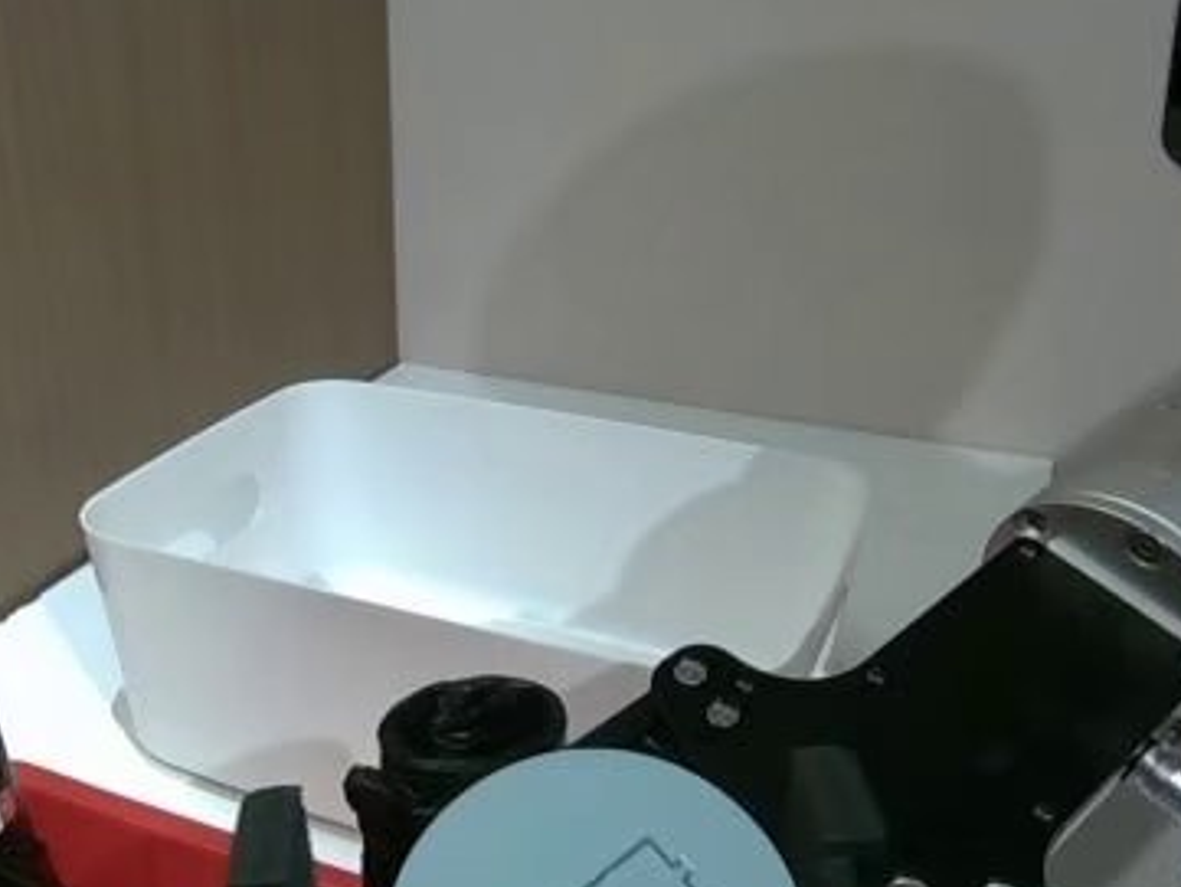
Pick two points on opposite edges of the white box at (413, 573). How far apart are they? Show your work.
True span ~ 31.2 cm
Edges: (124, 666), (794, 452)
Apparent span = sqrt((794 - 124)**2 + (666 - 452)**2) = 703 px
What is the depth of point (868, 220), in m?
0.846
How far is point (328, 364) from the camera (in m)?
0.939
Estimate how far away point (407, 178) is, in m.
0.973
